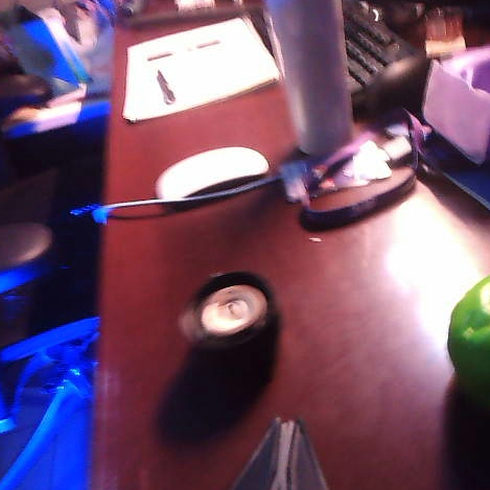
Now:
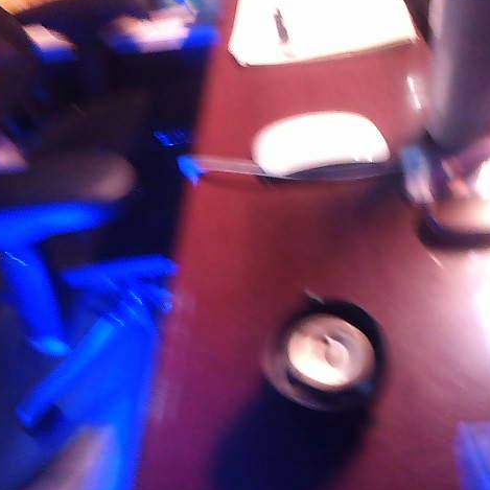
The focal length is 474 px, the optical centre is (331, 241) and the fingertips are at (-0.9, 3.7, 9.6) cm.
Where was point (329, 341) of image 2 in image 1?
[231, 301]
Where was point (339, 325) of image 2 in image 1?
[237, 289]
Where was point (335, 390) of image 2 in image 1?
[240, 332]
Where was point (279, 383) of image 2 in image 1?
[198, 341]
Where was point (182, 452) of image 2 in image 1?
[131, 415]
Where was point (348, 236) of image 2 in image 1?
[243, 235]
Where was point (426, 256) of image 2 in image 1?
[308, 238]
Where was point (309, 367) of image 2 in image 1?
[219, 323]
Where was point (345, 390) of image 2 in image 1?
[247, 329]
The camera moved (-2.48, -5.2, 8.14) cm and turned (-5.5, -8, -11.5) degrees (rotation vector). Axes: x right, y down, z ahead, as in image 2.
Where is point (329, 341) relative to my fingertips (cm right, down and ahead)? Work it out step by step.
In image 1: (231, 301)
Lens distortion: small
Without the rotation = (231, 301) rotated by (5.5, 8, 11.5) degrees = (293, 241)
Disparity in y = 241 - 341 = -100 px
Pixels from centre = 241 - 241 = 0 px
Depth = (focal length · move down - pixels from centre · move ahead) / disparity = (474 · (-5.2) - 0 · 8.14) / (-100) = (-2464.8 - 0) / (-100) = -2464.8 / (-100) = 24.6 cm
Right of the camera = (x - centre x) · depth / focal length = (329 - 331) · 24.6 / 474 = -0.1 cm
Down from the camera = (y - centre y) · depth / focal length = (341 - 241) · 24.6 / 474 = 5.2 cm
Offset = (right, down, depth) - fingertips = (-0.1, 5.2, 24.6) - (-0.9, 3.7, 9.6) = (0.8, 1.5, 15.0) cm
Is that point where the fingertips would close? no
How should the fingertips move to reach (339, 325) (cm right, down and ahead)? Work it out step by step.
In image 1: (237, 289)
Lens distortion: small
Without the rotation = (237, 289) rotated by (5.5, 8, 11.5) degrees = (301, 230)
Disparity in y = 230 - 325 = -95 px
Pixels from centre = 230 - 241 = -11 px
Depth = (focal length · move down - pixels from centre · move ahead) / disparity = (474 · (-5.2) - (-11) · 8.14) / (-95) = (-2464.8 - (-89.54)) / (-95) = -2375.26 / (-95) = 25.0 cm
Right of the camera = (x - centre x) · depth / focal length = (339 - 331) · 25.0 / 474 = 0.4 cm
Down from the camera = (y - centre y) · depth / focal length = (325 - 241) · 25.0 / 474 = 4.4 cm
Offset = (right, down, depth) - fingertips = (0.4, 4.4, 25.0) - (-0.9, 3.7, 9.6) = (1.3, 0.7, 15.4) cm
Is that point where the fingertips would close? no
